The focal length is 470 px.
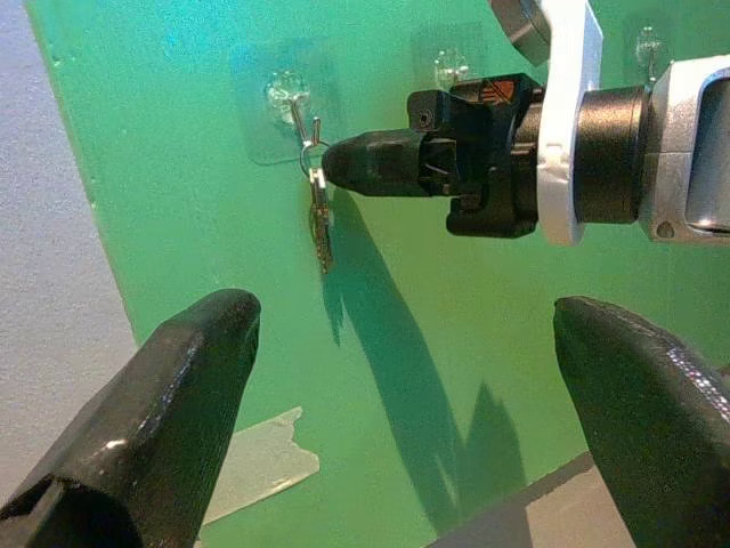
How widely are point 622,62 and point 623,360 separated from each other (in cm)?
30.5

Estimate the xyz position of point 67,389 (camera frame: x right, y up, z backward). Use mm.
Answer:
(-128, -48, -195)

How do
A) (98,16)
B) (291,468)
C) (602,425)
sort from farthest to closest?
(291,468), (98,16), (602,425)

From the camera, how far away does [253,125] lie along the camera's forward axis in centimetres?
20.2

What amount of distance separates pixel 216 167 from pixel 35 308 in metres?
0.091

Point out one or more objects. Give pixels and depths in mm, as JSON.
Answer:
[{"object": "hook", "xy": [294, 106], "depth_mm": 209}, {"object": "key", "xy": [321, 230], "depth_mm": 224}]

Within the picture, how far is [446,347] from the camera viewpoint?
10.97 inches

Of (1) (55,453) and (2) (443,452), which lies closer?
(1) (55,453)

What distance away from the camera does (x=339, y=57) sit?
0.215m

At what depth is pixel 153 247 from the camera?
19.4cm

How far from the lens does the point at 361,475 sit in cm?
26.9

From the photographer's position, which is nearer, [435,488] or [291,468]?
[291,468]

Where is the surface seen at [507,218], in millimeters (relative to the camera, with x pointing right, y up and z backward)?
(46, 20, -154)

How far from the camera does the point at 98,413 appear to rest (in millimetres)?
61

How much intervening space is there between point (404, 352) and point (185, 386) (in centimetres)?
20.5

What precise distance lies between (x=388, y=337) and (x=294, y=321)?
57mm

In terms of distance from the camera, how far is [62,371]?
192 millimetres

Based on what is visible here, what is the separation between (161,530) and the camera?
64mm
